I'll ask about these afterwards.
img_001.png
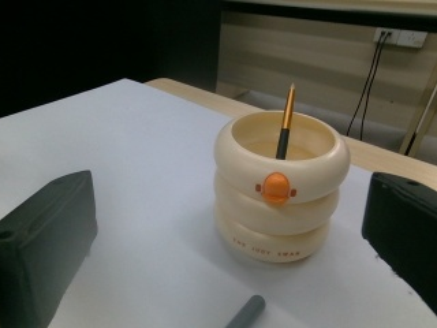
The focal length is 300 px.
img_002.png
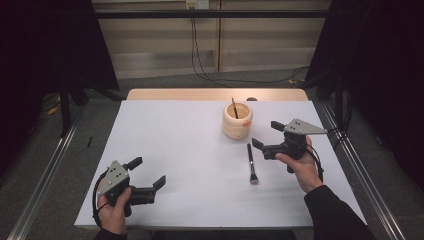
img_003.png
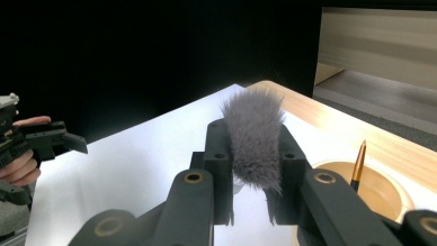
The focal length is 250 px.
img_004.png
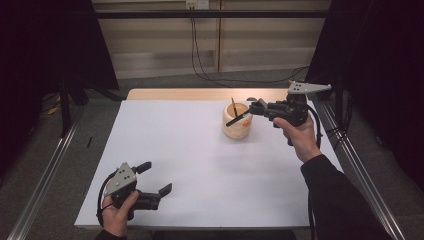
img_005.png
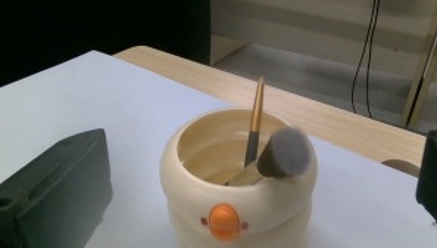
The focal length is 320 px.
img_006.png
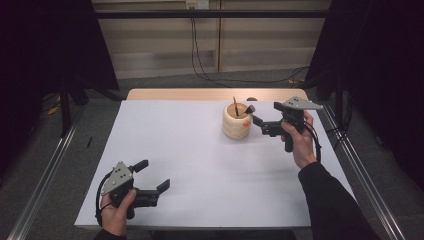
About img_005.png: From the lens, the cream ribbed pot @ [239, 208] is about 171 millimeters away.
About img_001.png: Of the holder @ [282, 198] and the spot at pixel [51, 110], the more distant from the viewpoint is the spot at pixel [51, 110].
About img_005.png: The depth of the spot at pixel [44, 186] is 66 millimeters.
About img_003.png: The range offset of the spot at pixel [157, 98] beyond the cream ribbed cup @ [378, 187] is 1038 millimeters.
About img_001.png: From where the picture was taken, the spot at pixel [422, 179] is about 378 millimeters away.
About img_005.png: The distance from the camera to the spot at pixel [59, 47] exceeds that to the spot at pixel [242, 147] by 913 millimeters.
